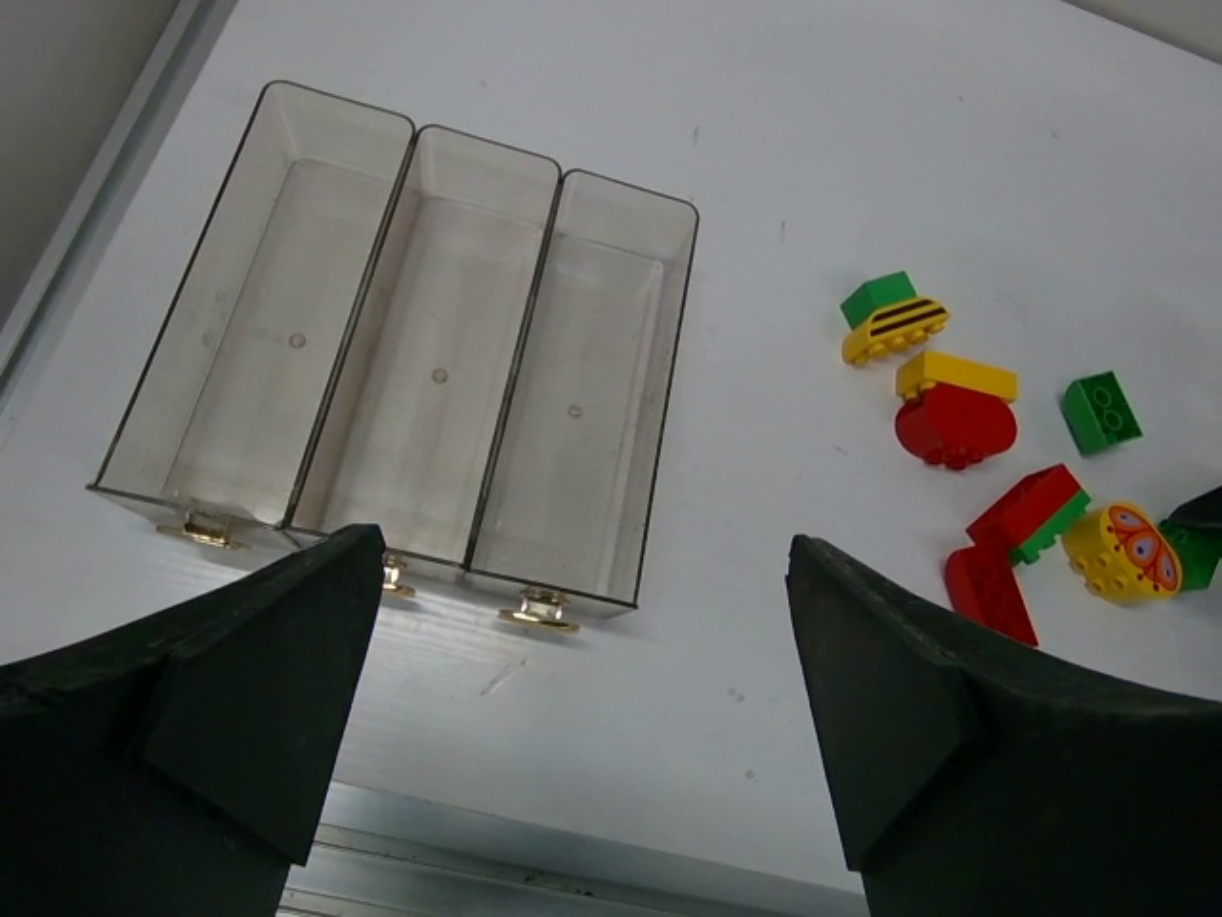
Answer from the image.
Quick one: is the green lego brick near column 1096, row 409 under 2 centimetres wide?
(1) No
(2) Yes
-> 1
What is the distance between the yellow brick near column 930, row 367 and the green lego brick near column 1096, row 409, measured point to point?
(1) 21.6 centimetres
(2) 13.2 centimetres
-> 2
